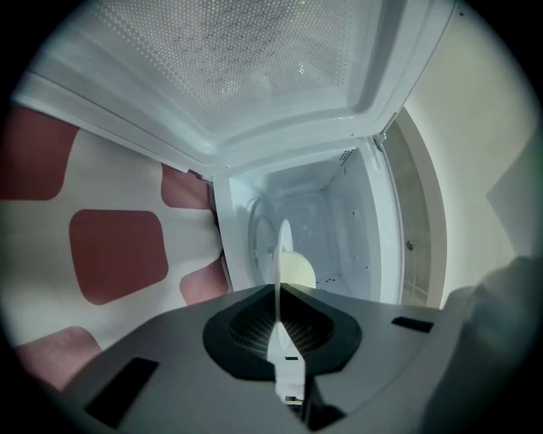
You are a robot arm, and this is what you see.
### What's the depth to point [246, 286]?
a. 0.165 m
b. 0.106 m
a.

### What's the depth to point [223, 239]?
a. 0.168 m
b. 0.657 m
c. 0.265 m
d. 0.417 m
a.

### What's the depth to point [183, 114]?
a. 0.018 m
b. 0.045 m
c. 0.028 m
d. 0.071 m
d.

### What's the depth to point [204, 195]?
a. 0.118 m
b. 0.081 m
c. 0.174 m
c.

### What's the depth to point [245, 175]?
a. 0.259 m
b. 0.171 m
b.

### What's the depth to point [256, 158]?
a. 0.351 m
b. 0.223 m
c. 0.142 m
c.

